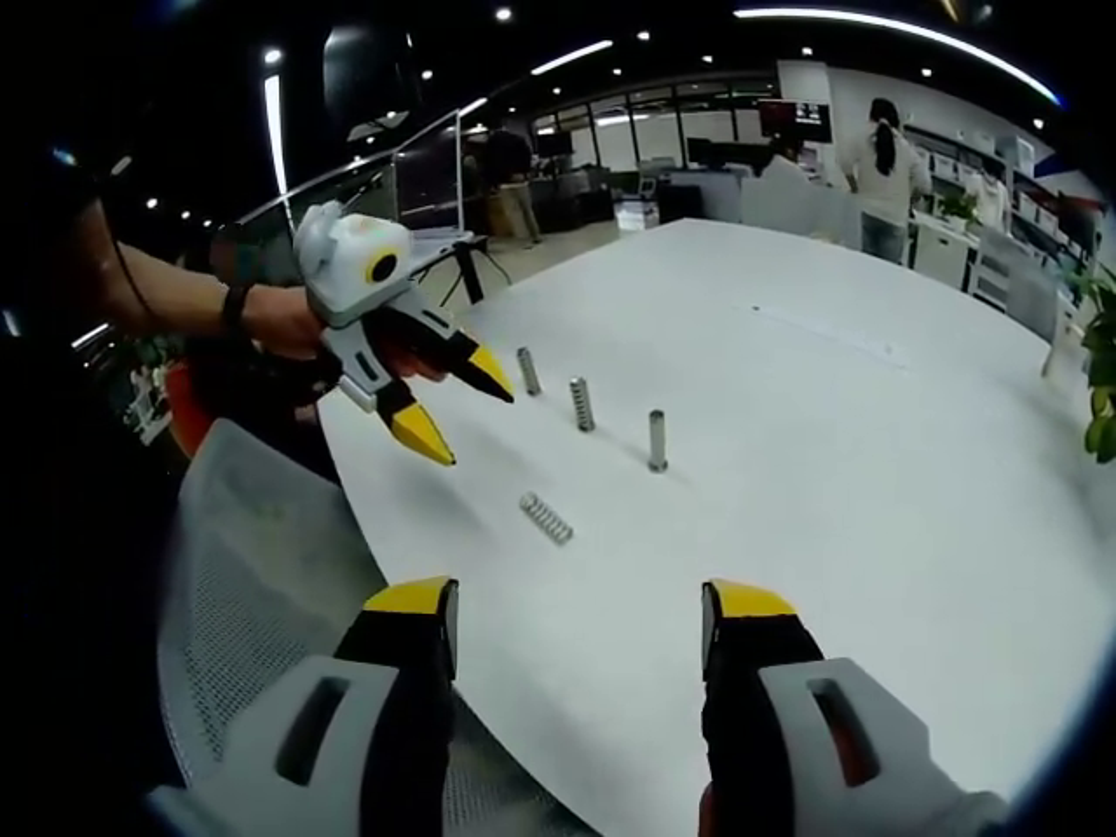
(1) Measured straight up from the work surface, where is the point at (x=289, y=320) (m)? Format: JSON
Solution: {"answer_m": 0.197}
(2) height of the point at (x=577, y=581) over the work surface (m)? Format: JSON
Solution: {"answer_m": 0.000}
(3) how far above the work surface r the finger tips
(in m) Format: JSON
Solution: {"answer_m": 0.108}
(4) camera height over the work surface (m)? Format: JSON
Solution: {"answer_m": 0.236}
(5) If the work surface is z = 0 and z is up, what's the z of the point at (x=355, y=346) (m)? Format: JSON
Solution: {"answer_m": 0.163}
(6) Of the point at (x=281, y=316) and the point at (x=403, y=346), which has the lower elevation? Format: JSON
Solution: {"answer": "point at (x=403, y=346)"}
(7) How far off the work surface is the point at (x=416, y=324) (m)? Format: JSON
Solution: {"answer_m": 0.151}
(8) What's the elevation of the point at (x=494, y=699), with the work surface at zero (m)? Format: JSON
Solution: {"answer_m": 0.000}
